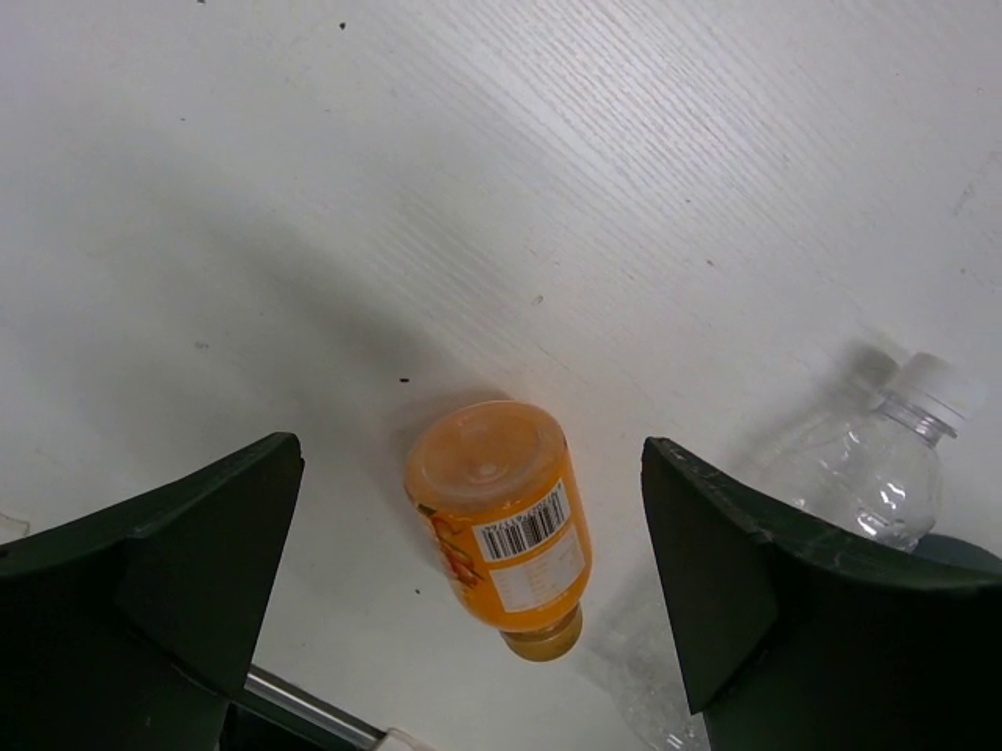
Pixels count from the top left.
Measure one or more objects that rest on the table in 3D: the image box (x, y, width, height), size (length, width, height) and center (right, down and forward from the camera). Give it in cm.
- orange juice bottle: [405, 402, 187, 260], [11.5, 5.7, 7.5], [0.9, 6.7, 25.3] cm

